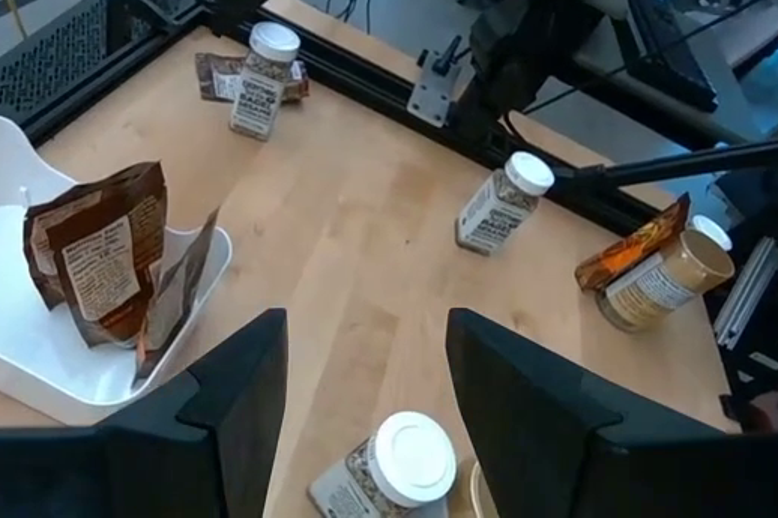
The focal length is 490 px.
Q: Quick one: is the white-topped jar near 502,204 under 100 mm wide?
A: Yes.
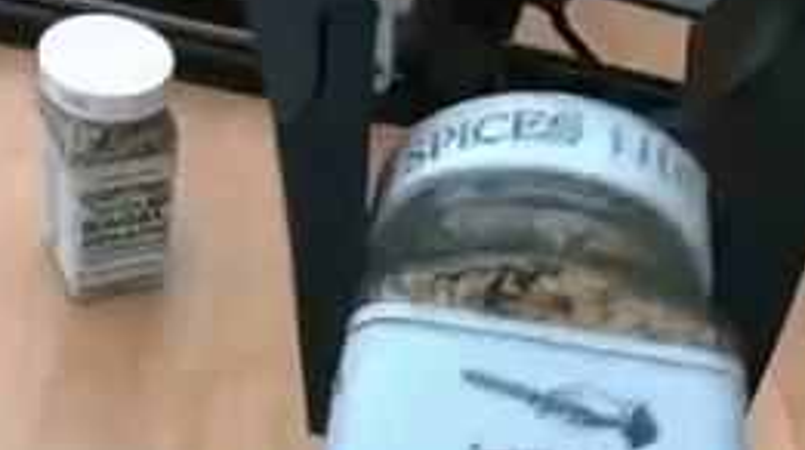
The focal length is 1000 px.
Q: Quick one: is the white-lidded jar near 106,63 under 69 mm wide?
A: Yes.
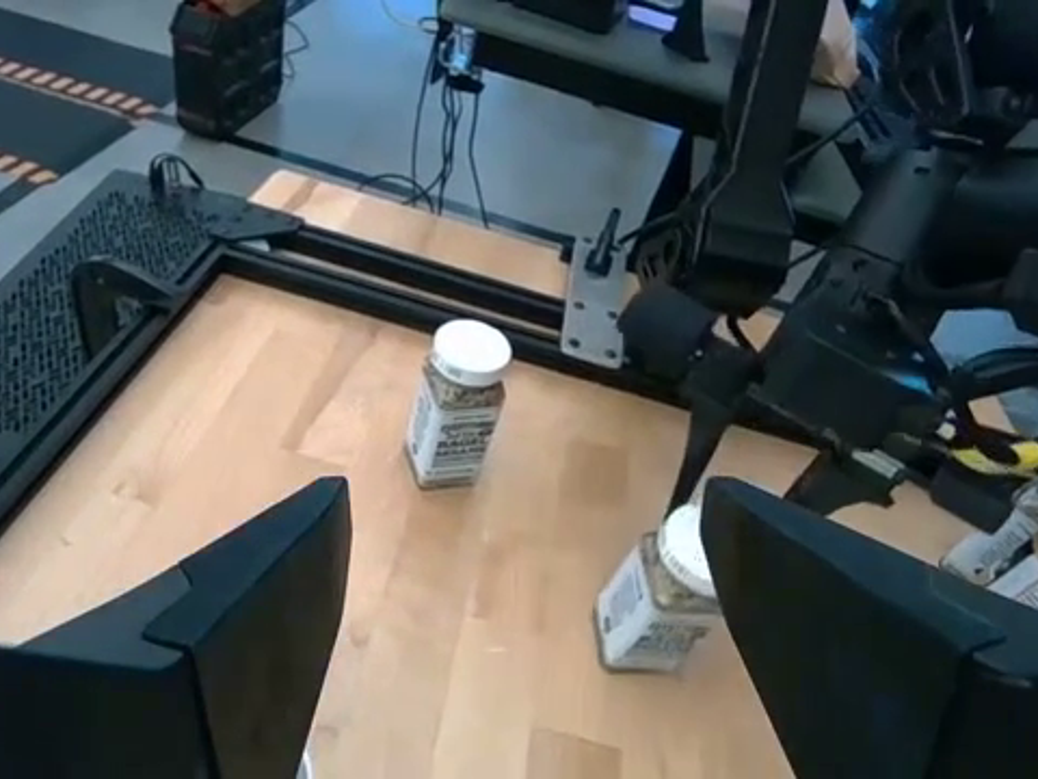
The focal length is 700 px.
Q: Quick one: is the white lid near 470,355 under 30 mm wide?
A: No.
